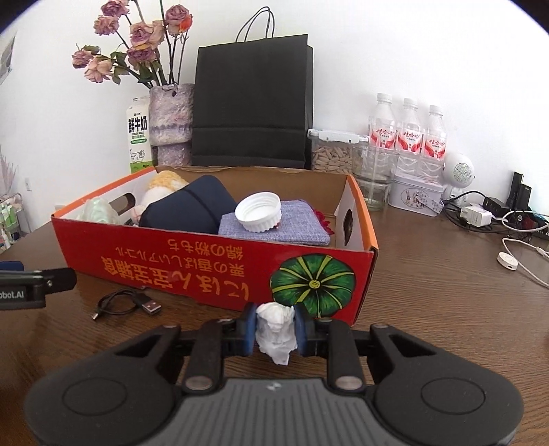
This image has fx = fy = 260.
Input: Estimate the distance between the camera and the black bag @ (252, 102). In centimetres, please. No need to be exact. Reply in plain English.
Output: Looks like 45 centimetres.
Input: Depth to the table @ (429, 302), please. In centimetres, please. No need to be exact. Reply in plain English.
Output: Close to 22 centimetres.
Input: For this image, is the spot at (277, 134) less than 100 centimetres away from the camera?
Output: yep
